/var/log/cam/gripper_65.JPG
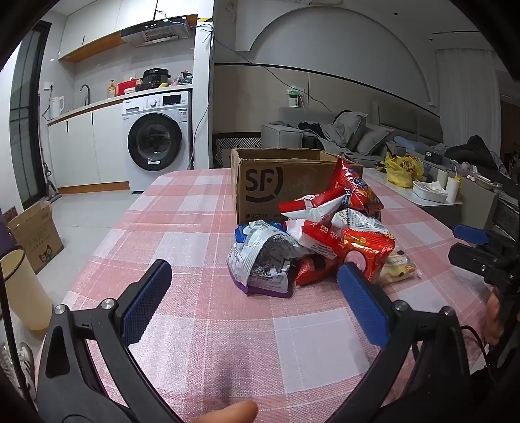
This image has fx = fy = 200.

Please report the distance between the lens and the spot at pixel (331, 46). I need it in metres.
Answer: 2.07m
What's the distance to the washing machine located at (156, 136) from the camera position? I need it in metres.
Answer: 1.94m
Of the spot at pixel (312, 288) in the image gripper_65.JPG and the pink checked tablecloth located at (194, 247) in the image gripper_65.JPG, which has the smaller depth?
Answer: the spot at pixel (312, 288) in the image gripper_65.JPG
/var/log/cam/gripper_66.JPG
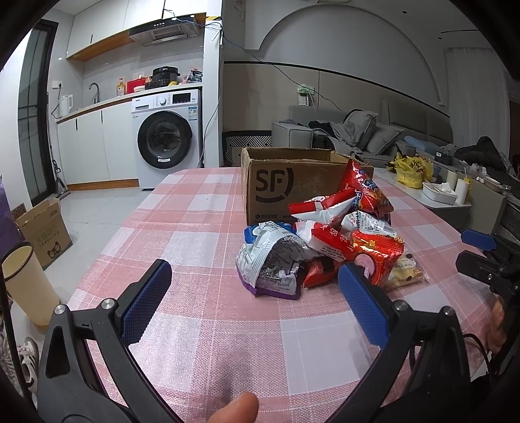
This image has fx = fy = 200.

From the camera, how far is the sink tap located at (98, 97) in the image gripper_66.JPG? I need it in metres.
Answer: 1.98m
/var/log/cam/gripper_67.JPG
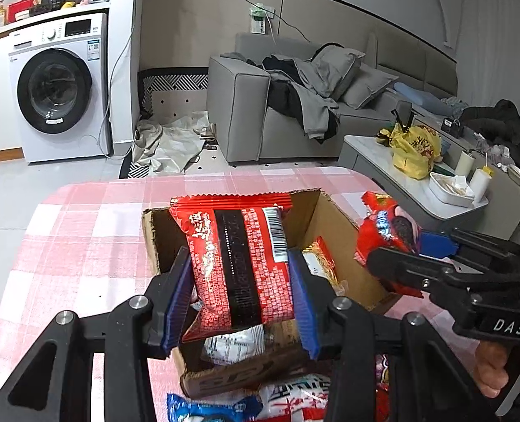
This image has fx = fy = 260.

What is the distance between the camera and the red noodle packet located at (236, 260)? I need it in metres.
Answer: 0.11m
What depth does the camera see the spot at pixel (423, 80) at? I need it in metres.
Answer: 2.88m
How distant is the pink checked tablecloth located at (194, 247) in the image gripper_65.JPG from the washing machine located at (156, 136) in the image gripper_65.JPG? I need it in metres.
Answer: 2.05m
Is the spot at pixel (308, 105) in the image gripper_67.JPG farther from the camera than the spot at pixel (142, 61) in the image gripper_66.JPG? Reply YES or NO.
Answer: NO
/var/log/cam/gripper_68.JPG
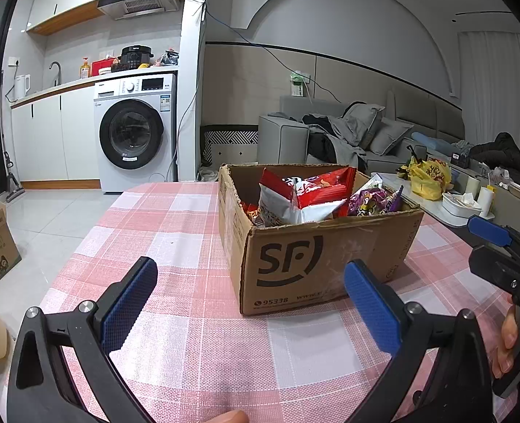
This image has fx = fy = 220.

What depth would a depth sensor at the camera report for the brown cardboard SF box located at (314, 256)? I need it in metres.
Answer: 0.22m
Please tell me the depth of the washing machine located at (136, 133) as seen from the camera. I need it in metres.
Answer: 1.66m
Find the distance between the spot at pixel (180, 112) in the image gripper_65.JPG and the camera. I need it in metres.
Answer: 1.82m
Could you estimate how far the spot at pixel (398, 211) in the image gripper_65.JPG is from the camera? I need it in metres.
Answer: 0.50m
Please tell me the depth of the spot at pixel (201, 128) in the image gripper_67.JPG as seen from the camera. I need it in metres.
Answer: 2.09m
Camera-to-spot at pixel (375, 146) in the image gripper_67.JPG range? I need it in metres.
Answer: 1.45m
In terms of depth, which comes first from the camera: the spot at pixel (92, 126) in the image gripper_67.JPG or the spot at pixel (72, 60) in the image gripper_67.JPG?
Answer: the spot at pixel (72, 60) in the image gripper_67.JPG
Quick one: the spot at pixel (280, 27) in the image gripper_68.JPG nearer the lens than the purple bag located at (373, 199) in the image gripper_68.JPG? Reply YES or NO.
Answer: NO
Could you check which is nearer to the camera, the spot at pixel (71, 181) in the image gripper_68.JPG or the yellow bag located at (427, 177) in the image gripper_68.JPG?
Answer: the yellow bag located at (427, 177) in the image gripper_68.JPG
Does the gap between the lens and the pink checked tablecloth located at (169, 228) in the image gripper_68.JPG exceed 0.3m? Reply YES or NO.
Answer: YES
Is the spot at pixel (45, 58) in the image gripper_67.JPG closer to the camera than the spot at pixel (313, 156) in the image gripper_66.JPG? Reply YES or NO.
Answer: NO
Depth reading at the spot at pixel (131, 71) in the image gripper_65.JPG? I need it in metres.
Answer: 2.04m
